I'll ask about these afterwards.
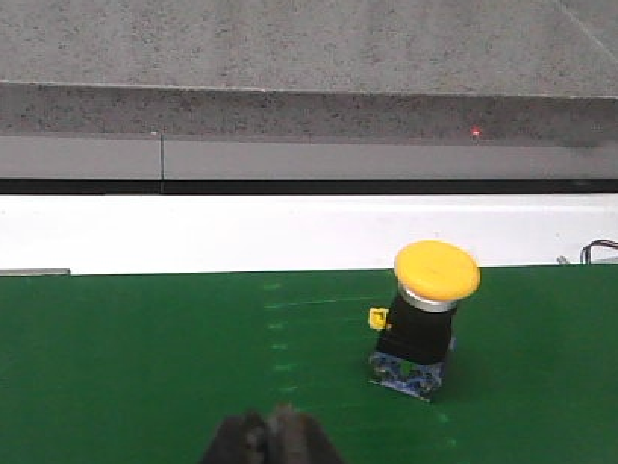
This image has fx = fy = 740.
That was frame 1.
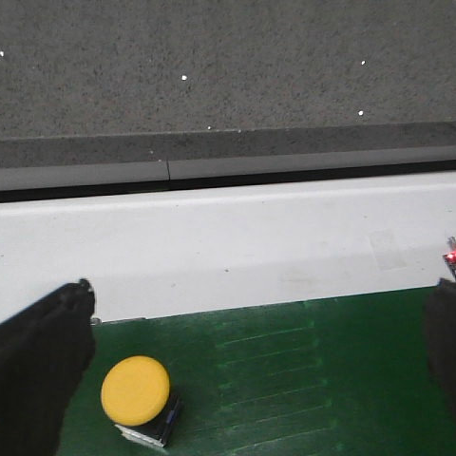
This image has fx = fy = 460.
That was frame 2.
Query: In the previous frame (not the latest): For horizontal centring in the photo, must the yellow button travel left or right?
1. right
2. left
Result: 2
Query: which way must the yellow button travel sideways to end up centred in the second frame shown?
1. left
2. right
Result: 2
